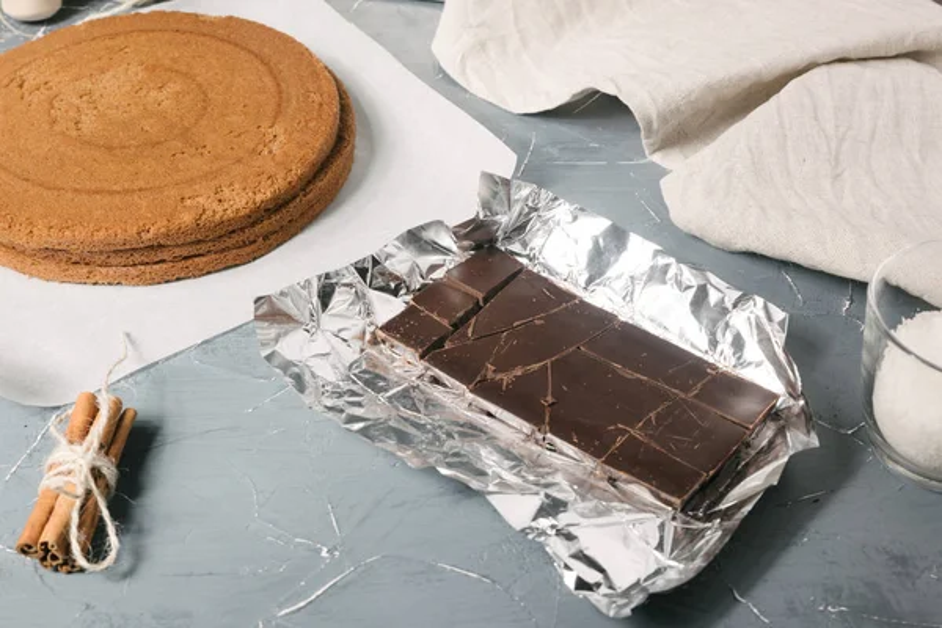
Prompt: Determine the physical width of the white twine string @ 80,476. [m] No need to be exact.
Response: I'd put it at 0.03 m.

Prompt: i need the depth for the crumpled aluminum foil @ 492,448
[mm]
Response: I'd estimate 655 mm.

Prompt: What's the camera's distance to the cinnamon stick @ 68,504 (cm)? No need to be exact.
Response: The camera is 62 cm from the cinnamon stick @ 68,504.

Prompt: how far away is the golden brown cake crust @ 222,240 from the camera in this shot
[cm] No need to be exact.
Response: I'd say 75 cm.

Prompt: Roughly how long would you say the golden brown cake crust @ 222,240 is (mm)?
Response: I make the golden brown cake crust @ 222,240 about 167 mm.

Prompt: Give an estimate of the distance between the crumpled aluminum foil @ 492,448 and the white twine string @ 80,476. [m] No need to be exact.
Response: Around 0.16 m.

